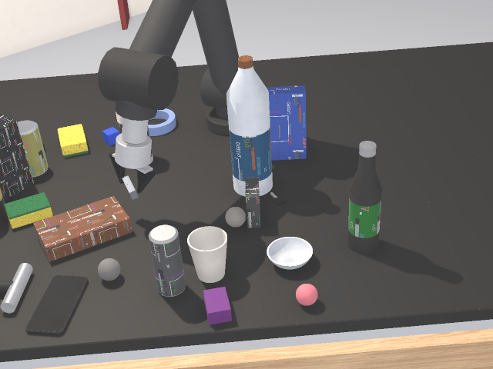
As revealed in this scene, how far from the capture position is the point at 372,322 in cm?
125.4

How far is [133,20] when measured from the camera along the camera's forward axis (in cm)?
434.9

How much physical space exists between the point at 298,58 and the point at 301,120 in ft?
1.90

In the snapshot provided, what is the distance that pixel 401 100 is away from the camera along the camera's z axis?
6.231 feet

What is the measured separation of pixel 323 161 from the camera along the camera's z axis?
5.489 feet

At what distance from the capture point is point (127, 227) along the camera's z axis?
1.48 metres

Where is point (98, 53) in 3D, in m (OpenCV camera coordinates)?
(-0.824, -0.730, 3.966)

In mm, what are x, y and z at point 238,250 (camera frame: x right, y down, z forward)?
(-16, 133, 1422)

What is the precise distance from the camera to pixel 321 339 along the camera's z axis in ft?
6.97

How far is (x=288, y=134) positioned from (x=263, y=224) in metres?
0.26

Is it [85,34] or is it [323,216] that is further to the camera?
[85,34]

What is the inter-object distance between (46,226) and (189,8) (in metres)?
0.53

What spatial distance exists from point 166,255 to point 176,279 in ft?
0.21

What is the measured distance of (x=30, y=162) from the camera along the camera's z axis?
1661 mm

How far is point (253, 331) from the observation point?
1248 mm

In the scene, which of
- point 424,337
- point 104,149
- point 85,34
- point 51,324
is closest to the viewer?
point 424,337

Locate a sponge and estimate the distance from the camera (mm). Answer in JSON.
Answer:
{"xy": [28, 210], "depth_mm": 1522}

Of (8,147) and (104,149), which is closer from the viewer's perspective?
(8,147)
